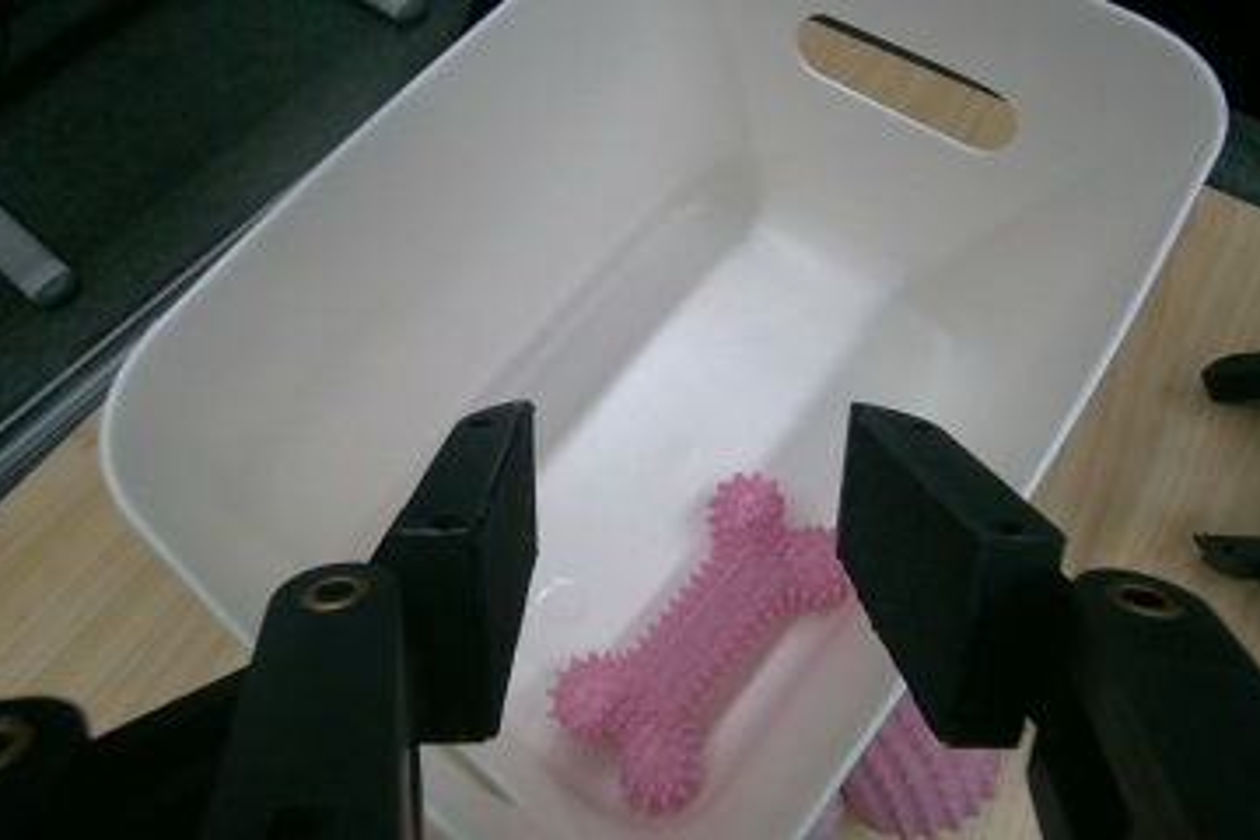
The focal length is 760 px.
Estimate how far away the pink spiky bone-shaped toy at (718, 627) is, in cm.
26.1
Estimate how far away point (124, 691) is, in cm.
29.0
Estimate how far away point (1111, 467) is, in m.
0.306
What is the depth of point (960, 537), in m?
0.075
